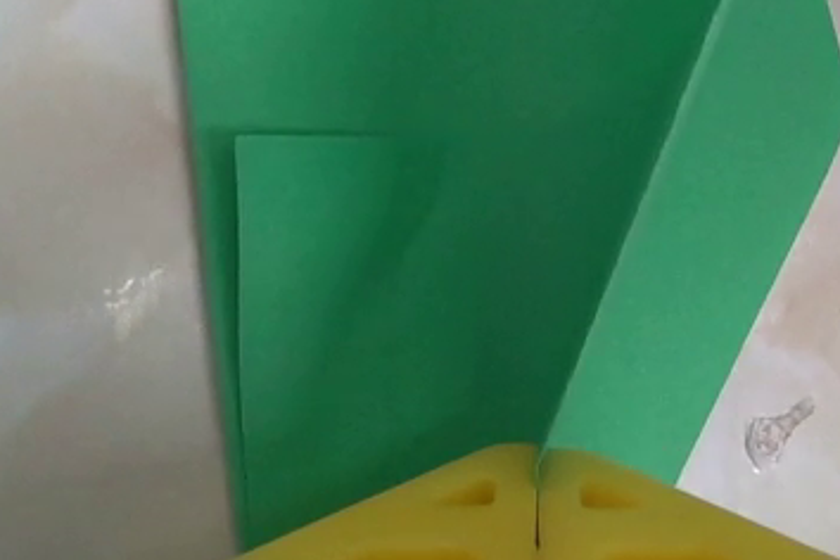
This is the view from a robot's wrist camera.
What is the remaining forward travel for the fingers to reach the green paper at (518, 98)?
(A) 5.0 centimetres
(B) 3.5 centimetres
(B)
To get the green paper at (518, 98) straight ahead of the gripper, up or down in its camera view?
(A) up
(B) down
(A)
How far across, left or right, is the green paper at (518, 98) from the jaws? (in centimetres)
0.3 centimetres to the left
